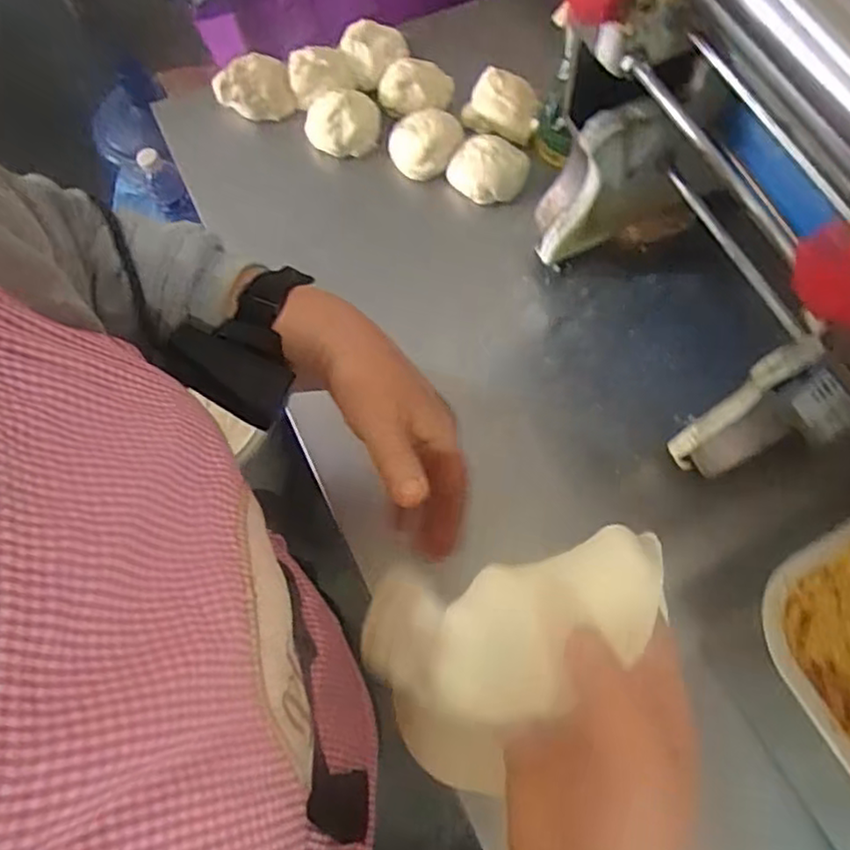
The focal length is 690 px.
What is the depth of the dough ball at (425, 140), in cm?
70.1
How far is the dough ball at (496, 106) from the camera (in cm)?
70.2
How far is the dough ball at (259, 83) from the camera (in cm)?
70.0
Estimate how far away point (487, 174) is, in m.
0.665
